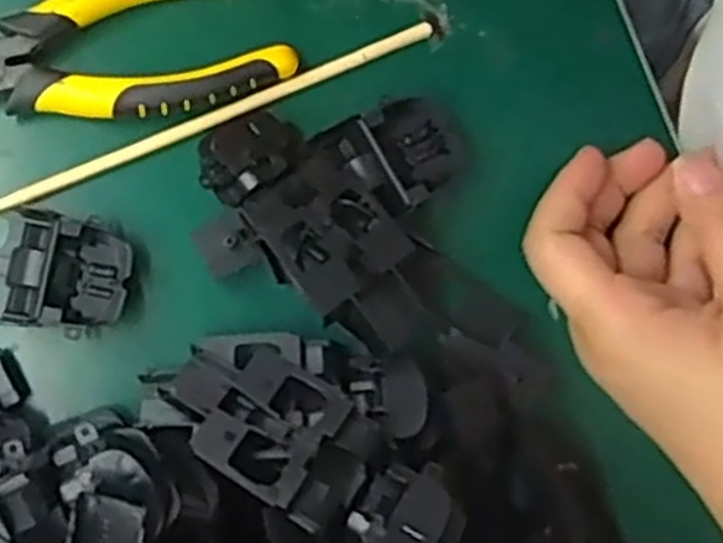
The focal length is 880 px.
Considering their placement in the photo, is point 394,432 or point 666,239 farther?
point 666,239

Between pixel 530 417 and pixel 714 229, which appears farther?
pixel 530 417

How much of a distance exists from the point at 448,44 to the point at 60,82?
15.5 cm

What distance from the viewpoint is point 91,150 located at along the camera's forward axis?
330mm

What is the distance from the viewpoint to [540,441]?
1.103ft

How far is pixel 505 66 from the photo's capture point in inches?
14.11

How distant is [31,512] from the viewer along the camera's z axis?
251mm

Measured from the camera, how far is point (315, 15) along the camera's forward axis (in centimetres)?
35.1

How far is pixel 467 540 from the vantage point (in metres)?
0.328

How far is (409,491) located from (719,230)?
0.123 meters

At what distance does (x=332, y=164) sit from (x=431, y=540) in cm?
13.0

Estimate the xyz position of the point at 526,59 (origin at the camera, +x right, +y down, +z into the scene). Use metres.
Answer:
(0.065, -0.086, 0.359)

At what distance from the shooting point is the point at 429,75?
35.3cm

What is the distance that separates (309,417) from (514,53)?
164mm

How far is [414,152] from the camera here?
343 millimetres

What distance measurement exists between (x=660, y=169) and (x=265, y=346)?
0.520 feet

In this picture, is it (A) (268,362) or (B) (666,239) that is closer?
(A) (268,362)

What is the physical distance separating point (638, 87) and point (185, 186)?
181mm

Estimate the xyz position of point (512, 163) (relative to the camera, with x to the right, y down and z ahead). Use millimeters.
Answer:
(57, -44, 355)

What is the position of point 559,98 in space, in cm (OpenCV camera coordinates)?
(7.6, -7.0, 35.9)

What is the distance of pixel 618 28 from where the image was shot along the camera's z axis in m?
0.365
